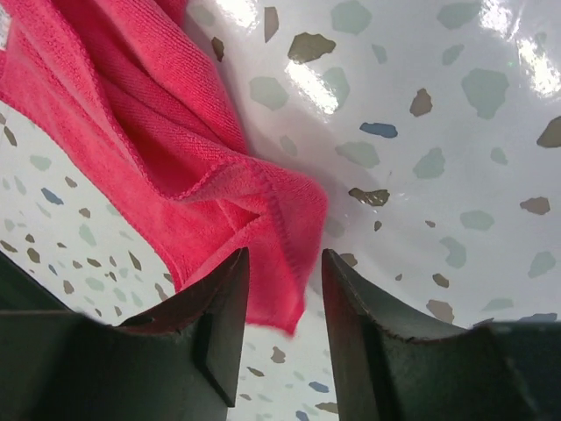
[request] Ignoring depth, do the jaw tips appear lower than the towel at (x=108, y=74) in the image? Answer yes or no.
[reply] Yes
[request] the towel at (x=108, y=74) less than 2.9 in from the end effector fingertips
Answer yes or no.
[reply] No
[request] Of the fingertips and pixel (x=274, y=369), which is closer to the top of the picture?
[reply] The fingertips
